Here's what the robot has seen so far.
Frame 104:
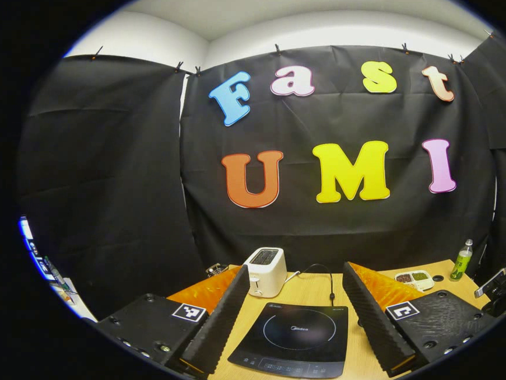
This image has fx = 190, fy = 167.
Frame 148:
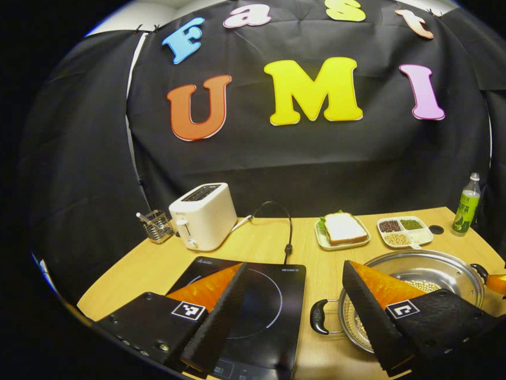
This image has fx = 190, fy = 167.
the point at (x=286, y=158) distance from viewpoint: 0.656 meters
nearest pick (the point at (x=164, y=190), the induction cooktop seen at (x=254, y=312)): the induction cooktop seen at (x=254, y=312)
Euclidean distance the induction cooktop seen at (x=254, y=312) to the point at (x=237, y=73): 0.827 meters
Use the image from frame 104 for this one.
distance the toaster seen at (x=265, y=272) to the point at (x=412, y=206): 0.711 meters
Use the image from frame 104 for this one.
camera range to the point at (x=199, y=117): 0.988 meters
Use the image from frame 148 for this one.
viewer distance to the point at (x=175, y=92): 0.684 meters
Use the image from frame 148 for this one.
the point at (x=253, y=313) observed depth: 0.246 meters
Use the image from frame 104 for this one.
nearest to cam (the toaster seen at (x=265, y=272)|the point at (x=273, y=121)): the toaster seen at (x=265, y=272)
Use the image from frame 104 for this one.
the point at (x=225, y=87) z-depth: 0.927 meters
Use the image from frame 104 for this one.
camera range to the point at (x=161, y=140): 0.884 meters
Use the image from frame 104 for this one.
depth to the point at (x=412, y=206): 0.604 meters
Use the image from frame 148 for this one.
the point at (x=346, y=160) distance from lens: 0.595 meters
